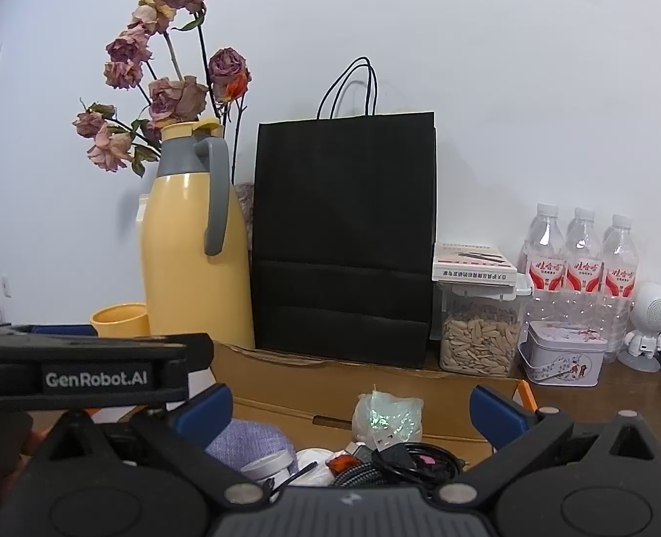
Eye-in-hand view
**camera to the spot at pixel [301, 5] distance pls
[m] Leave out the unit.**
0.536

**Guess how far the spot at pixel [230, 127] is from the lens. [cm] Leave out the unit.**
60.7

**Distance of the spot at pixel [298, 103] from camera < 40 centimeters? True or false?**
False

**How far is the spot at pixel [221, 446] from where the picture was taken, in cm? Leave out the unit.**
25.9

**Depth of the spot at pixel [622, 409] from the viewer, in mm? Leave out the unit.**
309

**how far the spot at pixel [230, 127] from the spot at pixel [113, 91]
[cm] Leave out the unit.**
41.9

